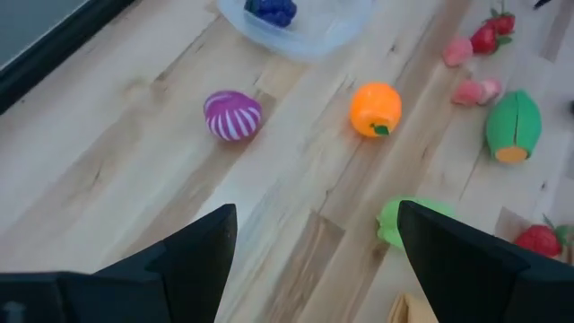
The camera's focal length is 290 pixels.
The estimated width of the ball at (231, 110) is 0.053 m.
